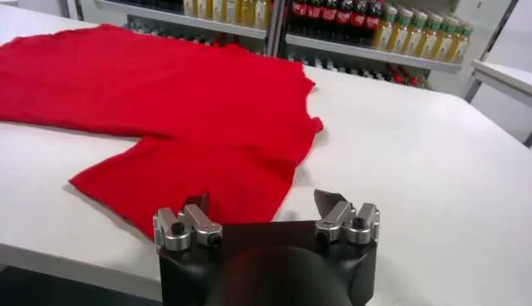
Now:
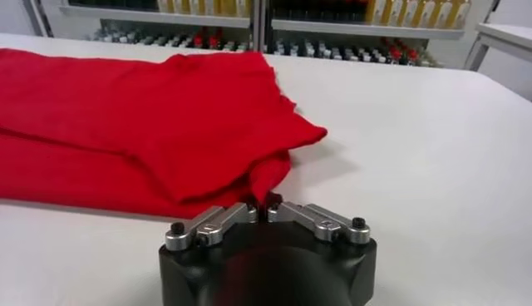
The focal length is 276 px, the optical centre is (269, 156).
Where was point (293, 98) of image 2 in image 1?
hidden
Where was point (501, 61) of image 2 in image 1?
[497, 99]
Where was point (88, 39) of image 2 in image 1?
hidden
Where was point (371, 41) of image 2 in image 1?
[376, 65]
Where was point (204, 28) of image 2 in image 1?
[222, 35]
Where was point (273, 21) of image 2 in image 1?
[287, 35]
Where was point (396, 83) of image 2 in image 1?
[386, 96]
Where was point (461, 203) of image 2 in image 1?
[416, 182]
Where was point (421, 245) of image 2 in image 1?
[378, 202]
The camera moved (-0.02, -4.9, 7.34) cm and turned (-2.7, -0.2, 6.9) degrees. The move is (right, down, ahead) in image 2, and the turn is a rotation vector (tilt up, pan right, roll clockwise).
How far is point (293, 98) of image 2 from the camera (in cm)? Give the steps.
In image 1: hidden, so can't triangulate
Depth ≈ 41.2 cm
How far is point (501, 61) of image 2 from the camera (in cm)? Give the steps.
In image 1: (497, 99)
Lens distortion: small
Corrected for the turn = (497, 99) rotated by (2.7, 0.2, -6.9) degrees = (492, 58)
Disparity in x = 492 − 501 = -9 px, too small to triangulate
Depth ≈ 185.2 cm
